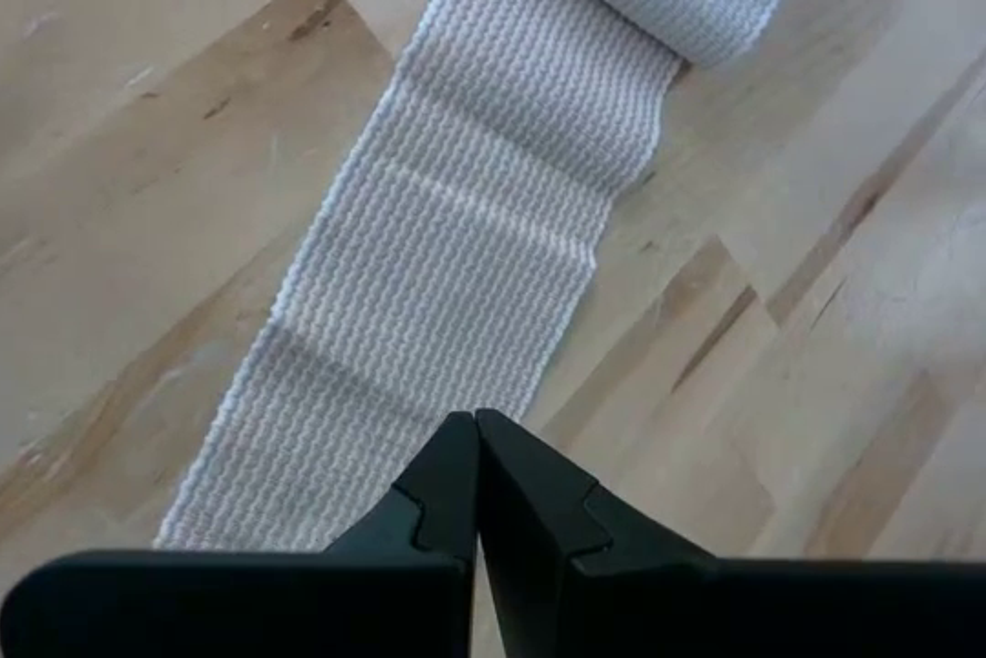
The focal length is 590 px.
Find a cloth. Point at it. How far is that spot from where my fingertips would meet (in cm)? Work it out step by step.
Where the fingertips would meet: at (468, 437), depth ≈ 11.0 cm
Cloth: at (439, 275), depth ≈ 15.8 cm
Ahead = object depth - fingertip depth = 15.8 - 11.0 = 4.8 cm
Right of the fingertips ≈ -0.3 cm
Down from the fingertips ≈ -3.5 cm
Distance = √(ahead² + right² + down²) = √(4.8² + (-0.3)² + (-3.5)²) = 5.9 cm
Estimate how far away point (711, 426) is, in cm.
19.1
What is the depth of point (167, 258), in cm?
13.4
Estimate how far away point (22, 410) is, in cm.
12.4
